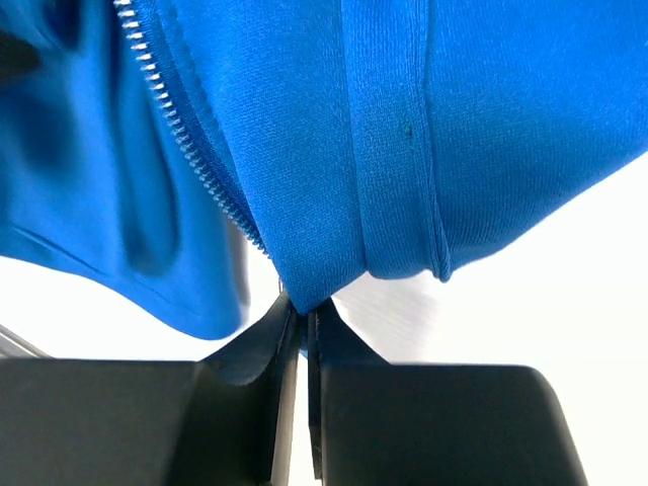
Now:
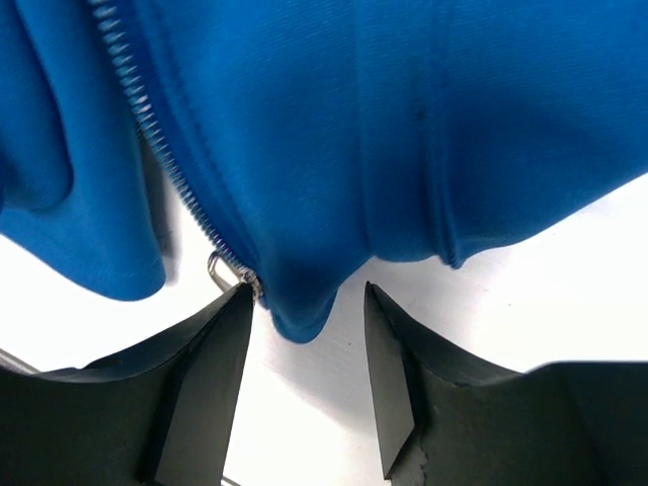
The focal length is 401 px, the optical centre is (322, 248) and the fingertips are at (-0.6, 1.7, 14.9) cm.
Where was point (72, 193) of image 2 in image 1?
[178, 257]
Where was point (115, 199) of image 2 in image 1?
[210, 260]
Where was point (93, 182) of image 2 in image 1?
[194, 247]
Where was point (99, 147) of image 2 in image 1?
[201, 222]
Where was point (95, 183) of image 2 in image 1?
[195, 248]
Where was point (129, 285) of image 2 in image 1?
[216, 326]
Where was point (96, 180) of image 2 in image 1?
[196, 245]
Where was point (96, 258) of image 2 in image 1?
[193, 308]
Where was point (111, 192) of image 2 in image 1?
[207, 255]
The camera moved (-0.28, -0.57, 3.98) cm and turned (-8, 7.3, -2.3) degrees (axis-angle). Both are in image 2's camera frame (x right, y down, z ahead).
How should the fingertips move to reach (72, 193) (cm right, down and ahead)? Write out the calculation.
Match in image 1: (178, 257)
Lens distortion: small
Corrected for the turn = (178, 257) rotated by (8, -7.3, 2.3) degrees = (117, 192)
Disparity in x = 117 - 72 = 45 px
Pixels from centre = 117 - 322 = -205 px
Depth = (focal length × move right - pixels from centre × move ahead) / disparity = (401 × (-0.28) - (-205) × 3.98) / 45 = (-112.28 - (-815.9)) / 45 = 703.62 / 45 = 15.6 cm
Right of the camera = (x - centre x) × depth / focal length = (72 - 322) × 15.6 / 401 = -9.7 cm
Down from the camera = (y - centre y) × depth / focal length = (193 - 248) × 15.6 / 401 = -2.1 cm
From the fingertips = (right, down, depth) - fingertips = (-9.7, -2.1, 15.6) - (-0.6, 1.7, 14.9) = (-9.1, -3.8, 0.7) cm
Would closing now pinch that exact spot? no
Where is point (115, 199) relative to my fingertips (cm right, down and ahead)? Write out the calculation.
Match in image 1: (210, 260)
Lens distortion: small
Corrected for the turn = (210, 260) rotated by (8, -7.3, 2.3) degrees = (152, 197)
Disparity in x = 152 - 115 = 37 px
Pixels from centre = 152 - 322 = -170 px
Depth = (focal length × move right - pixels from centre × move ahead) / disparity = (401 × (-0.28) - (-170) × 3.98) / 37 = (-112.28 - (-676.6)) / 37 = 564.32 / 37 = 15.3 cm
Right of the camera = (x - centre x) × depth / focal length = (115 - 322) × 15.3 / 401 = -7.9 cm
Down from the camera = (y - centre y) × depth / focal length = (199 - 248) × 15.3 / 401 = -1.9 cm
From the fingertips = (right, down, depth) - fingertips = (-7.9, -1.9, 15.3) - (-0.6, 1.7, 14.9) = (-7.3, -3.6, 0.4) cm
Would closing now pinch that exact spot? no
